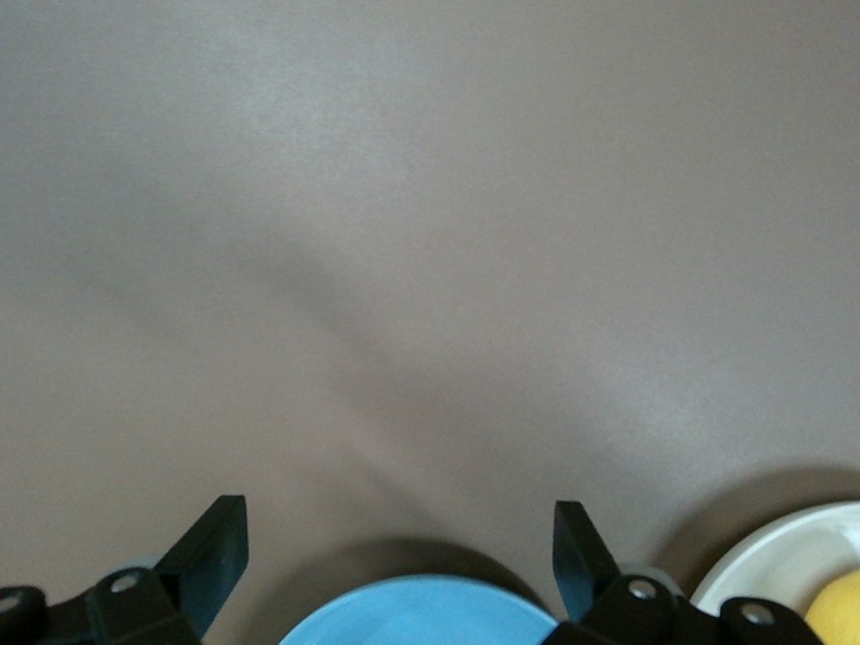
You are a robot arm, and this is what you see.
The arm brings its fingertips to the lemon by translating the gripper 21.5 centimetres to the right, 9.2 centimetres down and 9.4 centimetres forward.
